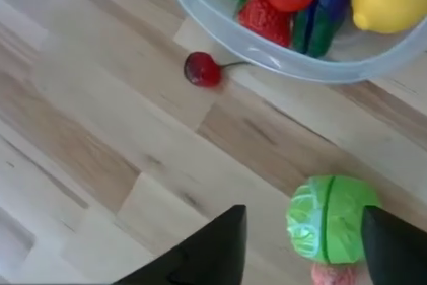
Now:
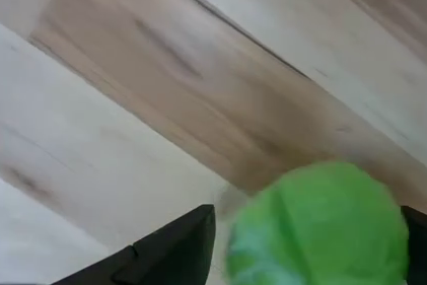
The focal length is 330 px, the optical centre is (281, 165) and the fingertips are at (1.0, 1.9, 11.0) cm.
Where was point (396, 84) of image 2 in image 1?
[380, 144]
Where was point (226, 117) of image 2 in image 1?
[291, 164]
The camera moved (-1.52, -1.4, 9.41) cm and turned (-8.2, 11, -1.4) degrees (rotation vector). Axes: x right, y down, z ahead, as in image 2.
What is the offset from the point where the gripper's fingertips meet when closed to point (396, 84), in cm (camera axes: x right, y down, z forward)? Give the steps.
Same point in image 1: (380, 144)
Lens distortion: small
Without the rotation = (380, 144) rotated by (8.2, -11, 1.4) degrees = (316, 99)
Disparity in x = 316 - 396 = -80 px
Pixels from centre = 316 - 281 = 35 px
Depth = (focal length * move right - pixels from centre * move ahead) / disparity = (330 * (-1.52) - 35 * 9.41) / (-80) = (-501.6 - 329.35) / (-80) = -830.95 / (-80) = 10.4 cm
Right of the camera = (x - centre x) * depth / focal length = (396 - 281) * 10.4 / 330 = 3.6 cm
Down from the camera = (y - centre y) * depth / focal length = (84 - 165) * 10.4 / 330 = -2.6 cm
From the fingertips = (right, down, depth) - fingertips = (3.6, -2.6, 10.4) - (1.0, 1.9, 11.0) = (2.6, -4.5, -0.6) cm
Between the fingers? no
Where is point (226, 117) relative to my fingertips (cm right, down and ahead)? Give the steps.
Same point in image 1: (291, 164)
Lens distortion: small
Without the rotation = (291, 164) rotated by (8.2, -11, 1.4) degrees = (227, 115)
Disparity in y = 115 - 117 = -2 px, too small to triangulate
Depth: about 10.7 cm
Right of the camera = (x - centre x) * depth / focal length = (226 - 281) * 10.7 / 330 = -1.8 cm
Down from the camera = (y - centre y) * depth / focal length = (117 - 165) * 10.7 / 330 = -1.6 cm
From the fingertips = (right, down, depth) - fingertips = (-1.8, -1.6, 10.7) - (1.0, 1.9, 11.0) = (-2.8, -3.5, -0.3) cm
Between the fingers? no
